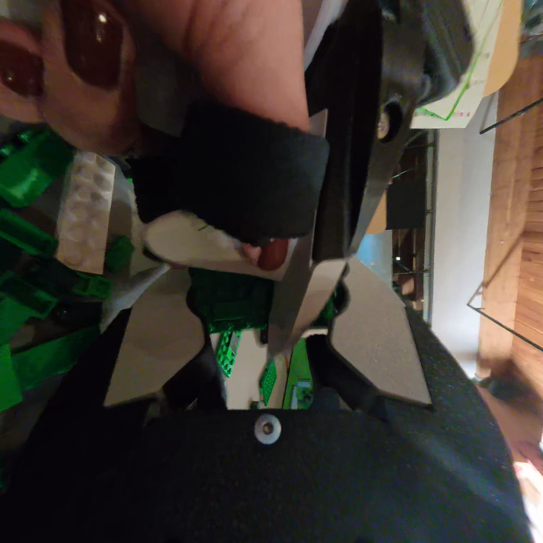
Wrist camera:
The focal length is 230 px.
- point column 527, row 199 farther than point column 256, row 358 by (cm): 265
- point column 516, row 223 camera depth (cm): 308
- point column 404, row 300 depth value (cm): 368
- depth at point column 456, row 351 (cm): 370
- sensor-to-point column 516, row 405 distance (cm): 321
